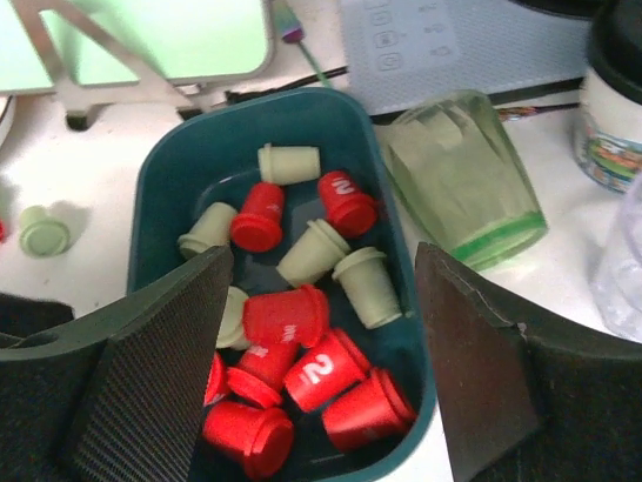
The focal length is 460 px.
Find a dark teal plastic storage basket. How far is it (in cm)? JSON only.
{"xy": [200, 165], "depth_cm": 35.6}
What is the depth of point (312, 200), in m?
0.351
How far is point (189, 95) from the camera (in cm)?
40.9
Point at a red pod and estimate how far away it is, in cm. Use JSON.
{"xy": [334, 365], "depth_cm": 25.7}
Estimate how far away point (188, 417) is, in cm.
10.9
